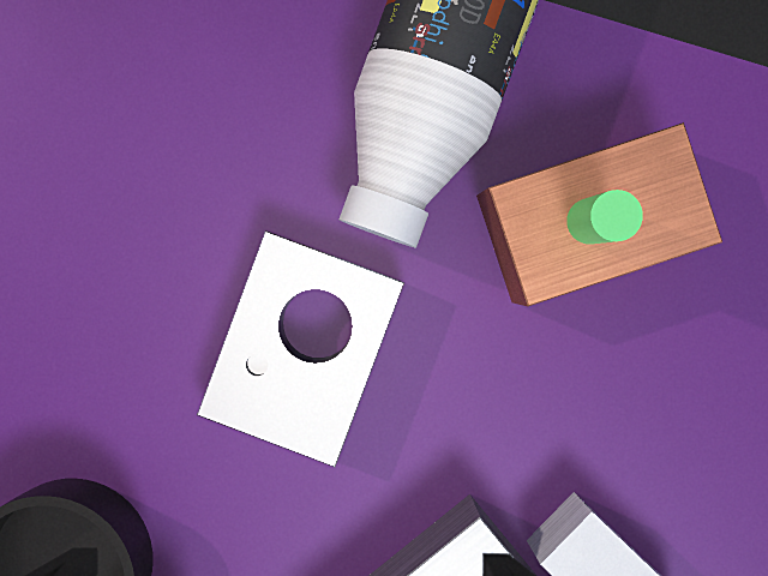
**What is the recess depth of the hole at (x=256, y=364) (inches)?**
0.2 in

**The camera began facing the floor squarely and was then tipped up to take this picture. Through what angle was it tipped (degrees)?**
2 degrees

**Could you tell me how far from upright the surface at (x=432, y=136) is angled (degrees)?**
62 degrees

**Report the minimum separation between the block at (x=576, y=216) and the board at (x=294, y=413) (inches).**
1.5 in

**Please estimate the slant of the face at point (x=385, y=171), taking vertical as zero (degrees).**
61 degrees

